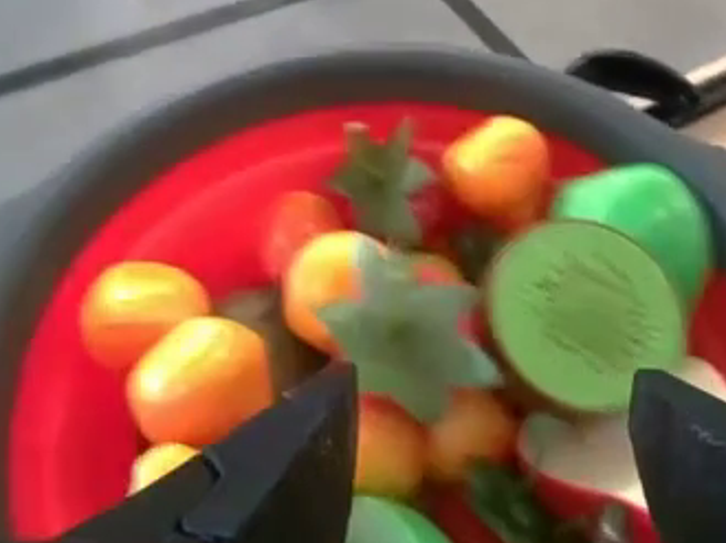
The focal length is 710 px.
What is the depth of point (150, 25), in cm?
179.1
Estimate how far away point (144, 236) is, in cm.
19.2
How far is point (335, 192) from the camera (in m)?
0.208
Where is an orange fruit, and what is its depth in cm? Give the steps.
Location: (199, 377)
Edge pixels: (139, 425), (260, 338)
Apparent size = √((260 - 139)² + (425 - 338)²) = 149 px
True size ≈ 3.2 cm
Depth = focal length × true size / apparent size = 710 × 3.2 / 149 = 15.2 cm
